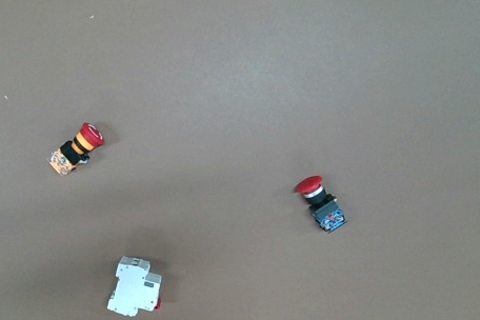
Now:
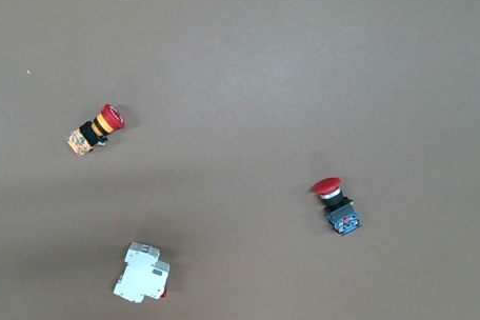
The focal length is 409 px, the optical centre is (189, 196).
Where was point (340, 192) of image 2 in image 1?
[323, 189]
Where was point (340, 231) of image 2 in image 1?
[327, 228]
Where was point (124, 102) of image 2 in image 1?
[102, 119]
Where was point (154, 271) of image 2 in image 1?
[145, 283]
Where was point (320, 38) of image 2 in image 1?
[289, 40]
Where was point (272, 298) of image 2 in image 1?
[265, 301]
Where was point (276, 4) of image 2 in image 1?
[243, 11]
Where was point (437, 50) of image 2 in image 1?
[405, 42]
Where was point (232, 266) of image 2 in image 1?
[223, 272]
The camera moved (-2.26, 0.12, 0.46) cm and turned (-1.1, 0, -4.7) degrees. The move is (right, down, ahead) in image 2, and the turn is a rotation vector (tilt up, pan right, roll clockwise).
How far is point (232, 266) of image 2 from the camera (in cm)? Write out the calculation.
Same point in image 1: (223, 272)
Lens distortion: small
Corrected for the turn = (223, 272) rotated by (1.1, 0, 4.7) degrees = (217, 266)
Parallax in x = 217 - 232 = -15 px
Pixels from centre = 217 - 189 = 28 px
Depth = (focal length * move right - pixels from centre * move ahead) / parallax = (409 * (-2.26) - 28 * 0.46) / (-15) = (-924.34 - 12.88) / (-15) = -937.22 / (-15) = 62.5 cm
